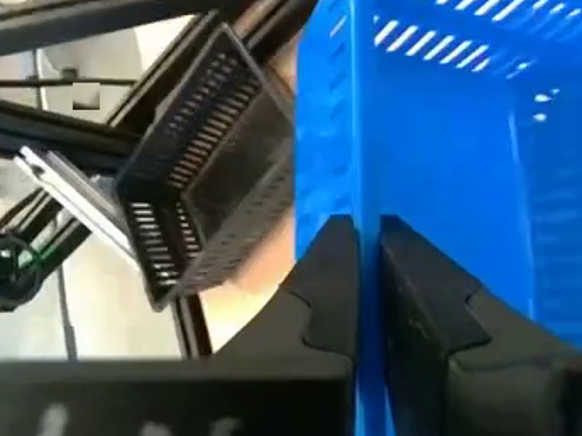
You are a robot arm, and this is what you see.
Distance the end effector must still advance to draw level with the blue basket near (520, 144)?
0.080 meters
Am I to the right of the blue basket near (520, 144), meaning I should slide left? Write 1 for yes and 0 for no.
0
